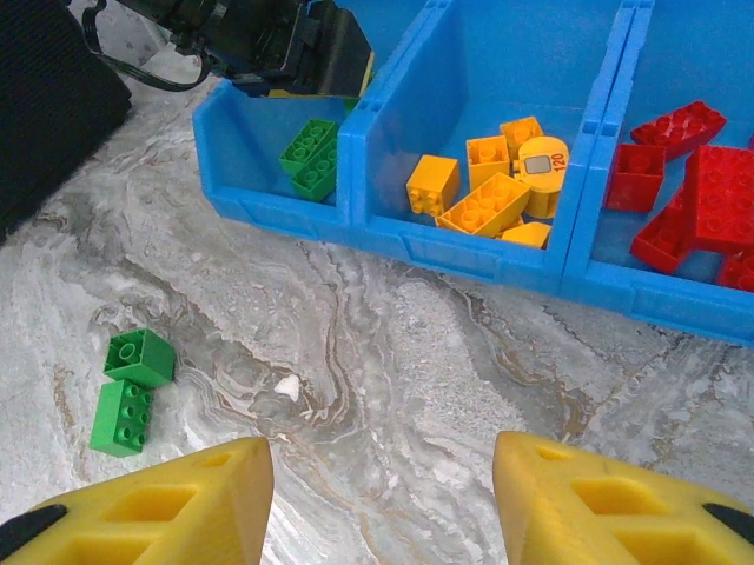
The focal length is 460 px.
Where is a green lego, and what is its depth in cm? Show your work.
Position in the image: (139, 358)
Opposite edges: (136, 383), (147, 329)
Span in the image = √((147 - 136)² + (383 - 329)²) = 55 px
Physical span ≈ 4.2 cm
Distance from the camera = focal length × physical span / span in the image = 460 × 4.2 / 55 = 35.1 cm
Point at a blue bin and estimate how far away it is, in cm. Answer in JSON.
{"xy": [689, 47], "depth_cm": 34.6}
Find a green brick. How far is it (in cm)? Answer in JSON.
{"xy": [318, 132], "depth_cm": 46.4}
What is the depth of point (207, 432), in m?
0.34
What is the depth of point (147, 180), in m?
0.53
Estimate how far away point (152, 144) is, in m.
0.57
